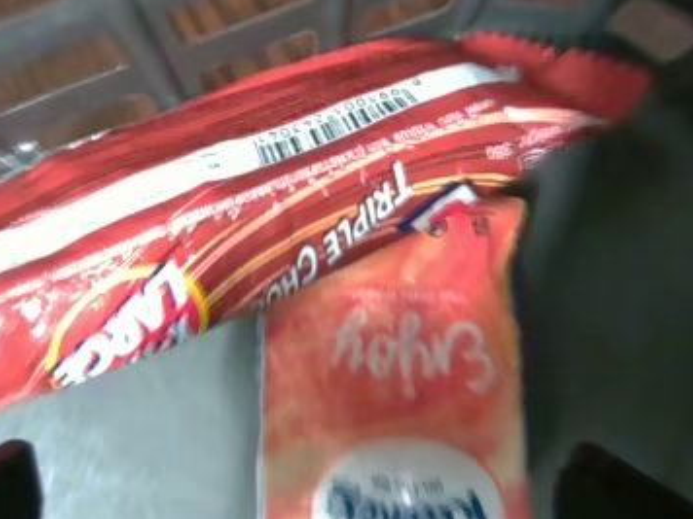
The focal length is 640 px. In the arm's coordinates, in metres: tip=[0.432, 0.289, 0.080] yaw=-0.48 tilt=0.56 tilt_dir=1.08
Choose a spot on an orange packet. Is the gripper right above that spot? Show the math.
Orange packet: pixel (392, 440)
Spot straight below the gripper: (288, 450)
Offset right in the image ≈ 0.019 m
Offset up in the image ≈ 0.002 m
Image right, in the arm's axes = (cos(yaw), sin(yaw)) = (cos(-0.48), sin(-0.48)) = (0.887, -0.462)
Image up, in the arm's axes = (-sin(yaw), cos(yaw)) = (0.462, 0.887)
Move = offset right · image right + offset up · image up = 0.019 · (0.887, -0.462) + 0.002 · (0.462, 0.887) = (0.018, -0.007) m
New position = tip + move = (0.432, 0.289) + (0.018, -0.007) = (0.450, 0.282) m
Distance to move = √(0.018² + (-0.007)²) = 0.019 m
Lined up (within 0.02 m)? 0.019 < 0.02, so yes
